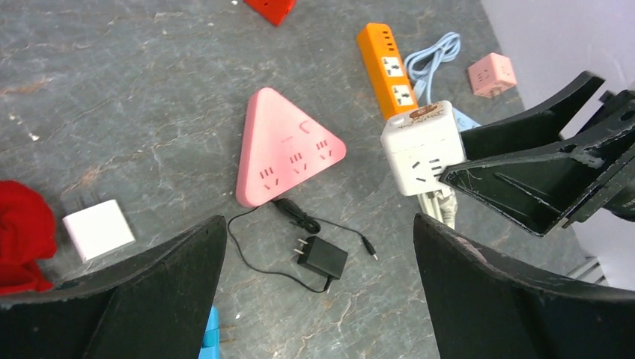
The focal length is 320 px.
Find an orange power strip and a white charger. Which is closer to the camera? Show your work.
Orange power strip: pixel (376, 40), depth ≈ 50.8 cm
White charger: pixel (98, 228), depth ≈ 27.7 cm
Compare the depths: 27.7 < 50.8
Answer: white charger
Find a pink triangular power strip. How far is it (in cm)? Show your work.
Location: (292, 147)
Edges: (250, 100), (297, 183)
Apparent size = sqrt((297 - 250)^2 + (183 - 100)^2) = 95 px
True size ≈ 11.0 cm
Distance = focal length * true size / apparent size = 320 * 11.0 / 95 = 37.1 cm
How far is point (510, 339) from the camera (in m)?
0.07
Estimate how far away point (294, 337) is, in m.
0.36
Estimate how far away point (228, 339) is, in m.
0.32
